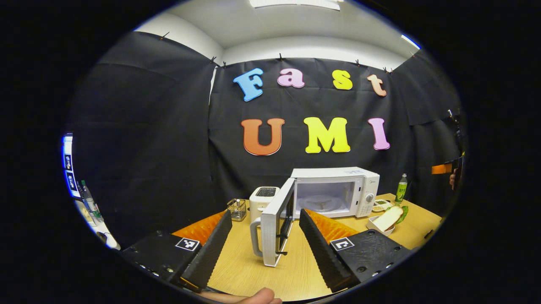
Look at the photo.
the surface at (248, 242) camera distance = 37cm
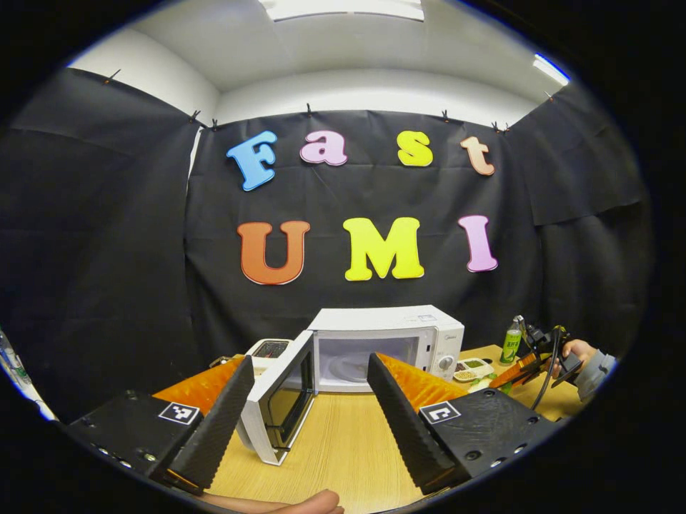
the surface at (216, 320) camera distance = 84cm
